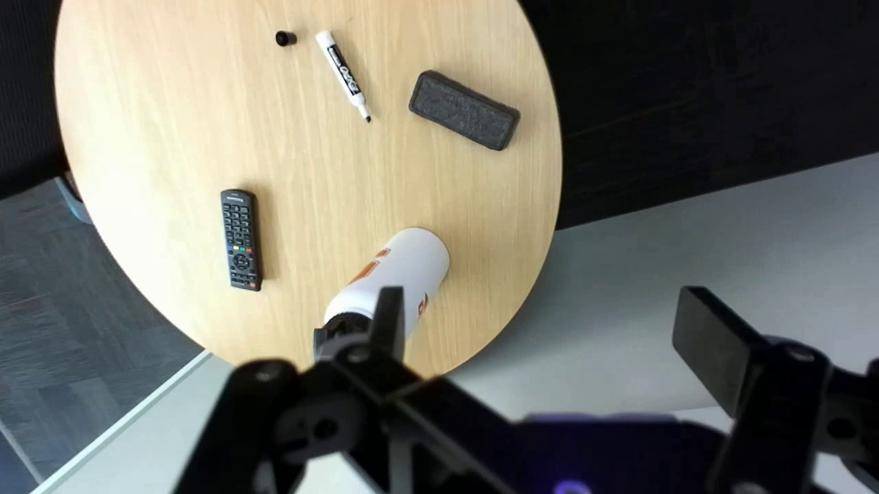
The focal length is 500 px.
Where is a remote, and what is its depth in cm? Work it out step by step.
Pixel: (241, 239)
Endpoints: (237, 189), (245, 290)
Size in pixels = √((245 - 237)² + (290 - 189)²) = 101 px
Actual size ≈ 15.8 cm
Distance from the camera = focal length · actual size / size in pixels = 500 · 15.8 / 101 = 78.2 cm
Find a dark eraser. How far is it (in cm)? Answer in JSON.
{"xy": [465, 109], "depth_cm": 59.1}
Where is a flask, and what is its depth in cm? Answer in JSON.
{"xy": [408, 265], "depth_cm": 61.3}
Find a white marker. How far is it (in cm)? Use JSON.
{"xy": [345, 74], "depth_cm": 62.9}
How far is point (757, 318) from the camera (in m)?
0.726
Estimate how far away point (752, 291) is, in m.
0.793
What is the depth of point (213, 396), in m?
1.069
